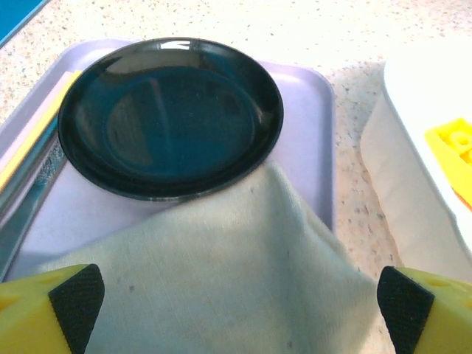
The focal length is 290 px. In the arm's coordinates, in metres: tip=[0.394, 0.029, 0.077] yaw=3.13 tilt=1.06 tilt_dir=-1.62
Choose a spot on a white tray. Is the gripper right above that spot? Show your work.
White tray: at (413, 141)
Spot straight below the gripper: (232, 311)
Gap right in the image ≈ 0.080 m
Gap up in the image ≈ 0.065 m
Image right, in the arm's axes = (cos(yaw), sin(yaw)) = (cos(3.13), sin(3.13)) = (-1.000, 0.012)
Image up, in the arm's axes = (-sin(yaw), cos(yaw)) = (-0.012, -1.000)
Move = gap right × image right + gap up × image up = 0.080 × (-1.000, 0.012) + 0.065 × (-0.012, -1.000) = (-0.081, -0.064) m
New position = tip + move = (0.394, 0.029) + (-0.081, -0.064) = (0.313, -0.035) m
Length of the move = √((-0.081)² + (-0.064)²) = 0.103 m
Lined up (within 0.02 m)? 0.103 ≥ 0.02, so no
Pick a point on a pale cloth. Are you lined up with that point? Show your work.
Pale cloth: at (222, 273)
Spot straight below the gripper: (232, 311)
Gap right in the image ≈ -0.006 m
Gap up in the image ≈ 0.018 m
Image right, in the arm's axes = (cos(yaw), sin(yaw)) = (cos(3.13), sin(3.13)) = (-1.000, 0.012)
Image up, in the arm's axes = (-sin(yaw), cos(yaw)) = (-0.012, -1.000)
Move = gap right × image right + gap up × image up = -0.006 × (-1.000, 0.012) + 0.018 × (-0.012, -1.000) = (0.006, -0.018) m
New position = tip + move = (0.394, 0.029) + (0.006, -0.018) = (0.400, 0.011) m
Length of the move = √(0.006² + (-0.018)²) = 0.019 m
Lined up (within 0.02 m)? 0.019 < 0.02, so yes
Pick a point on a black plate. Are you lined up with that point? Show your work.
Black plate: at (170, 119)
Spot straight below the gripper: (232, 311)
Gap right in the image ≈ -0.047 m
Gap up in the image ≈ 0.126 m
Image right, in the arm's axes = (cos(yaw), sin(yaw)) = (cos(3.13), sin(3.13)) = (-1.000, 0.012)
Image up, in the arm's axes = (-sin(yaw), cos(yaw)) = (-0.012, -1.000)
Move = gap right × image right + gap up × image up = -0.047 × (-1.000, 0.012) + 0.126 × (-0.012, -1.000) = (0.045, -0.127) m
New position = tip + move = (0.394, 0.029) + (0.045, -0.127) = (0.439, -0.098) m
Length of the move = √(0.045² + (-0.127)²) = 0.135 m
Lined up (within 0.02 m)? 0.135 ≥ 0.02, so no
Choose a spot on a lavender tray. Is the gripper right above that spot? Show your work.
Lavender tray: at (313, 155)
Spot straight below the gripper: (232, 311)
Gap right in the image ≈ 0.055 m
Gap up in the image ≈ 0.103 m
Image right, in the arm's axes = (cos(yaw), sin(yaw)) = (cos(3.13), sin(3.13)) = (-1.000, 0.012)
Image up, in the arm's axes = (-sin(yaw), cos(yaw)) = (-0.012, -1.000)
Move = gap right × image right + gap up × image up = 0.055 × (-1.000, 0.012) + 0.103 × (-0.012, -1.000) = (-0.056, -0.102) m
New position = tip + move = (0.394, 0.029) + (-0.056, -0.102) = (0.338, -0.073) m
Length of the move = √((-0.056)² + (-0.102)²) = 0.116 m
Lined up (within 0.02 m)? 0.116 ≥ 0.02, so no
